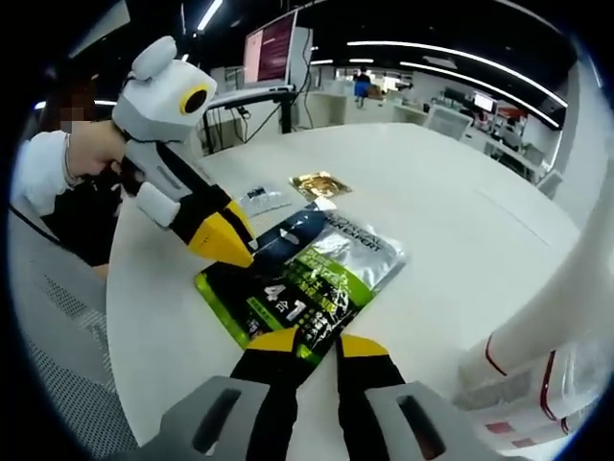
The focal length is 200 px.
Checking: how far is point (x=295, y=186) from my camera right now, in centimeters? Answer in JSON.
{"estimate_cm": 26.7}
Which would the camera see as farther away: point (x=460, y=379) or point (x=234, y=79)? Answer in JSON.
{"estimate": "point (x=234, y=79)"}
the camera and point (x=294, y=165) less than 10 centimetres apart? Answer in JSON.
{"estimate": false}
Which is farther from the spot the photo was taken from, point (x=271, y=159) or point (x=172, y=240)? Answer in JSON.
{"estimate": "point (x=271, y=159)"}
